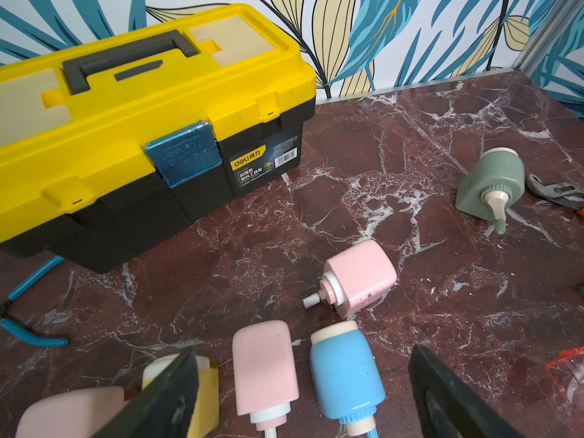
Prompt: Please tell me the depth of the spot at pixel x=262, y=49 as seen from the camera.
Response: 28.3 centimetres

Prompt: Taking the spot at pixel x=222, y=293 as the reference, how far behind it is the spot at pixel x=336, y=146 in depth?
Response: 12.7 centimetres

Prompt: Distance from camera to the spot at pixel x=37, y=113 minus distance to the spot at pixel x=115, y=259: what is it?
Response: -10.1 centimetres

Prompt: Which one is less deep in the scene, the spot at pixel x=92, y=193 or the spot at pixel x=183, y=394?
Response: The spot at pixel x=183, y=394

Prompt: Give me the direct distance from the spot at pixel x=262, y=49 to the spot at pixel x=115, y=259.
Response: 30.6 centimetres

